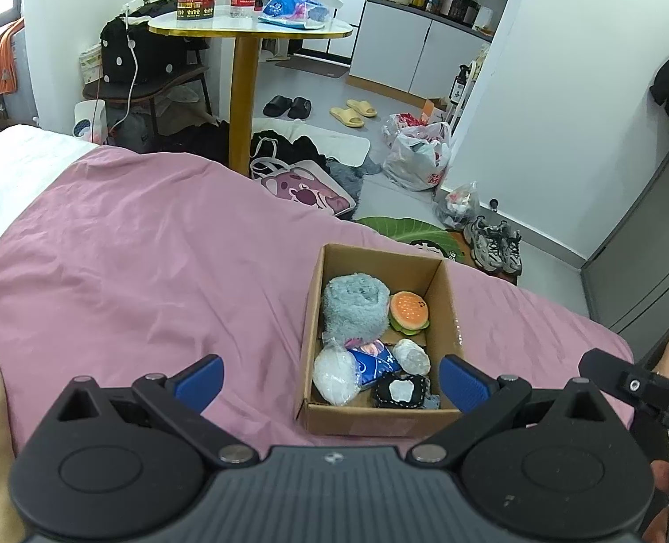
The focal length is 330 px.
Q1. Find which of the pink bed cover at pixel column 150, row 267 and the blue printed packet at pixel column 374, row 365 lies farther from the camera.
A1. The pink bed cover

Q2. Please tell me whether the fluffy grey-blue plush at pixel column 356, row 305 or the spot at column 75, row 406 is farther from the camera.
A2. The fluffy grey-blue plush at pixel column 356, row 305

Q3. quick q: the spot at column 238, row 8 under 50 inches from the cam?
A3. Yes

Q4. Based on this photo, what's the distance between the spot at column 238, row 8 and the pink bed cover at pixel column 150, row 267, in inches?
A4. 26.0 inches

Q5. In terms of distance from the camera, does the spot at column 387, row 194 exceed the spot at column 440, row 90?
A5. No

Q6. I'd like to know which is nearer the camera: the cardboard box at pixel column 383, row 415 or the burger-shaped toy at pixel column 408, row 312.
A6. The cardboard box

